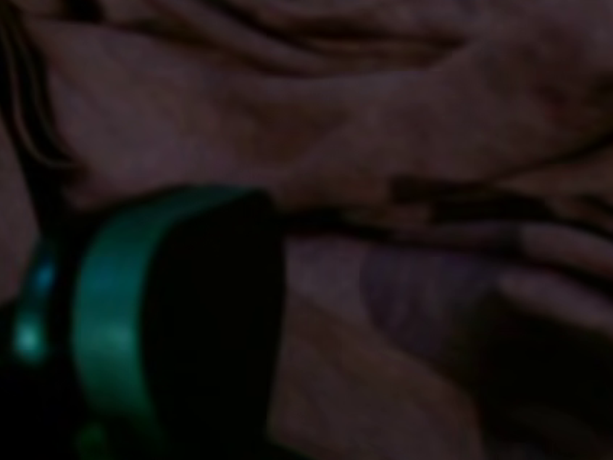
What's the depth to the shirt at (558, 83) (millimetres)? No need to be exact. Number only.
=> 109
Give me the difference in range between the spot at pixel (25, 22) and the spot at pixel (194, 99), the first being farther. I need it in millimetres. No need to be exact. Number only.
=> 32
Which is closest to the camera between the spot at pixel (335, 370) and the spot at pixel (515, 250)?
=> spot at pixel (515, 250)
Which is closer: the spot at pixel (399, 288), the spot at pixel (254, 137)?
=> spot at pixel (399, 288)
i need the depth for the spot at pixel (103, 67)
I need it in millimetres. No need to be exact. Number only.
=> 198
